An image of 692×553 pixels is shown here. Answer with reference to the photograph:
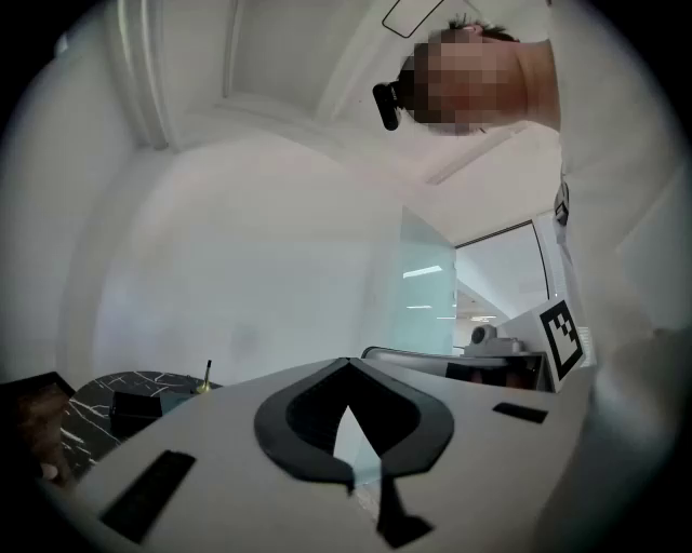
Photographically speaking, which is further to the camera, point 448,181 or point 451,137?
point 448,181

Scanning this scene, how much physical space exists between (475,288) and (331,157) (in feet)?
9.284

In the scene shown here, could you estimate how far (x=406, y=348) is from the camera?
3.993 feet

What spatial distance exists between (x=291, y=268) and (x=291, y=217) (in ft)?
1.152

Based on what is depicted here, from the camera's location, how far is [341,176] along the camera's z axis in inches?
50.08

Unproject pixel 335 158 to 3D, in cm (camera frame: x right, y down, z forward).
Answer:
(-11.8, -125.2, 151.0)

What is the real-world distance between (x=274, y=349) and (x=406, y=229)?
1.417 metres

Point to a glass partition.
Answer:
(427, 291)

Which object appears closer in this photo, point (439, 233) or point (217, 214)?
point (217, 214)

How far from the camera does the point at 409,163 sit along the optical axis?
2.033 meters

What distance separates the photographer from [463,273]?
85.17 inches

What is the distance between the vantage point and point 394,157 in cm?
191.6

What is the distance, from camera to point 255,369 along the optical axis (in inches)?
29.75

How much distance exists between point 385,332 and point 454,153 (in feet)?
8.158

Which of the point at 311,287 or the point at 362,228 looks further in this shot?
the point at 362,228

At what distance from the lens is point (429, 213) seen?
2.032 meters

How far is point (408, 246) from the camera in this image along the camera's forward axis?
4.617ft

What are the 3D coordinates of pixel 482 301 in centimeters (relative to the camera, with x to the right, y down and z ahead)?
(262.9, 50.5, 260.7)
